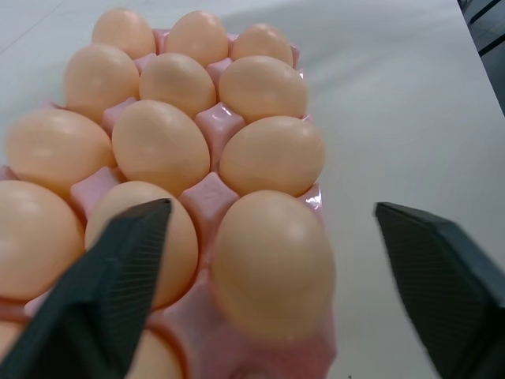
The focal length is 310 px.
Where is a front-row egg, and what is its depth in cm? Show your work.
Pixel: (276, 154)
Endpoints: (222, 154), (324, 156)
Apparent size = sqrt((324 - 222)^2 + (156 - 154)^2) = 102 px
True size ≈ 4.4 cm
Distance = focal length * true size / apparent size = 310 * 4.4 / 102 = 13.4 cm
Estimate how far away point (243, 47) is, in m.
0.18
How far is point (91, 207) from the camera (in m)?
0.12
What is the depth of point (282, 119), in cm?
13.4
